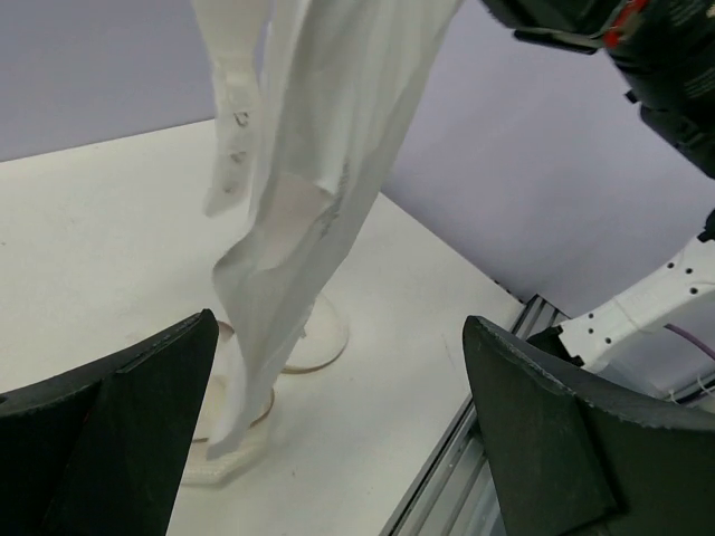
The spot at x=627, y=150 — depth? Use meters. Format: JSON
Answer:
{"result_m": 0.68}
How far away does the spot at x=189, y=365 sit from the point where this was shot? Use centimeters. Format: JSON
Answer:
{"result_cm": 13}
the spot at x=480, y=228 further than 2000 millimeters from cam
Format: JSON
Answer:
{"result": false}
